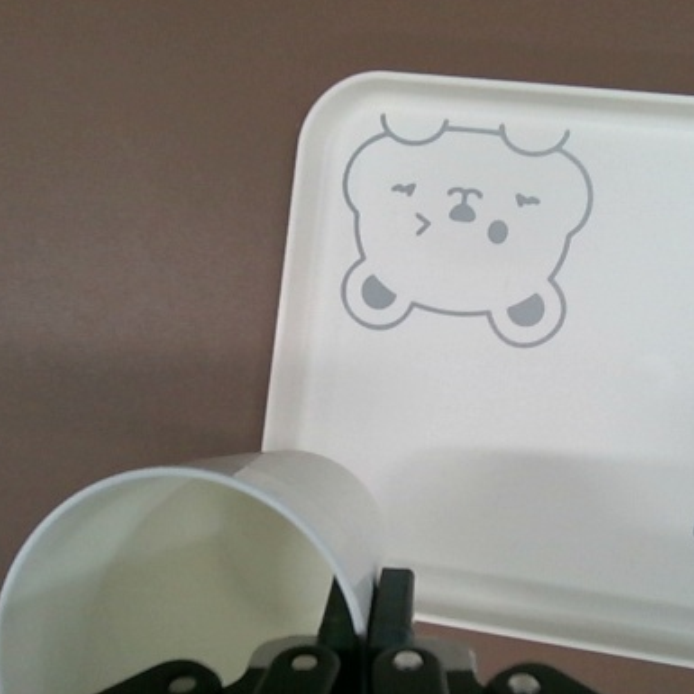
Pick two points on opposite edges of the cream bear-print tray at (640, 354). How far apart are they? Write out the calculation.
Real size ≈ 22.1 cm
Edge pixels: (619, 651), (663, 96)
Size in the image = sqrt((663 - 619)^2 + (651 - 96)^2) = 557 px
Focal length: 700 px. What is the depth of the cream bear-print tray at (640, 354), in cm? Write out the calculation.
Distance from the camera = focal length * real size / size in the image = 700 * 22.1 / 557 = 27.8 cm
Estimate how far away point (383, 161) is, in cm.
29.4
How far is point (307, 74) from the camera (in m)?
0.30
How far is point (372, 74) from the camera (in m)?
0.28
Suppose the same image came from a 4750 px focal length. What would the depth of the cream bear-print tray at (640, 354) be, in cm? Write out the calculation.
Distance from the camera = focal length * real size / size in the image = 4750 * 22.1 / 557 = 188.5 cm
